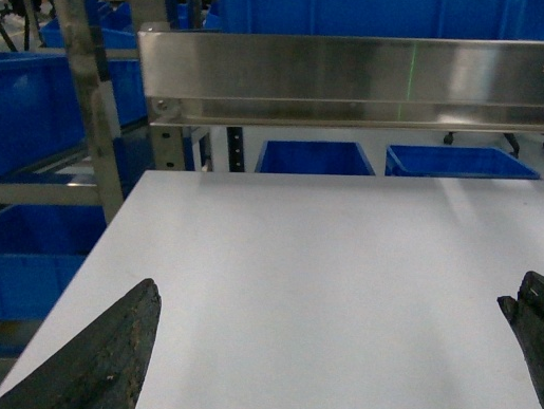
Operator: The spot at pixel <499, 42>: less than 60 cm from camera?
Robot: yes
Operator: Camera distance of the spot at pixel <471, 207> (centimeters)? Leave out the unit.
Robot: 49.0
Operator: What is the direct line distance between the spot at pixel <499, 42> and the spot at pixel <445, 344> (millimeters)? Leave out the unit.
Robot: 311
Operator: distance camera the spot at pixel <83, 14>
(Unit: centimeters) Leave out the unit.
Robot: 55.1
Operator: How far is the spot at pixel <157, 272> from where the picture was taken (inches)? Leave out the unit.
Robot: 16.1
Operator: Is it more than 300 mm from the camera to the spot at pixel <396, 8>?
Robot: yes
